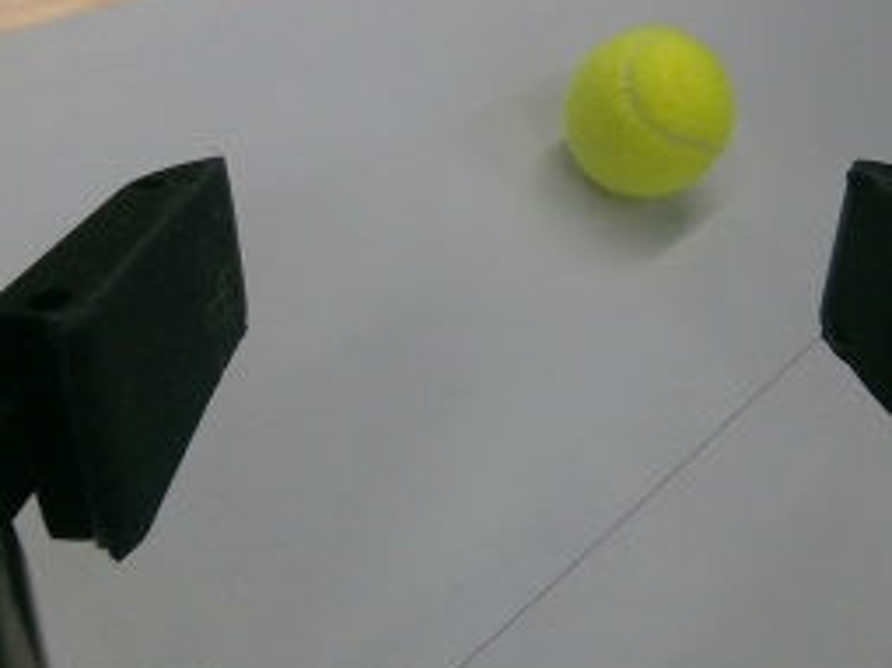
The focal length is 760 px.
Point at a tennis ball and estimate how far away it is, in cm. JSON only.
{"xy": [648, 106], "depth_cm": 27.6}
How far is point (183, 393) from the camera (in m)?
0.087
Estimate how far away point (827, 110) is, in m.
0.392
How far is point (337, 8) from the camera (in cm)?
36.4
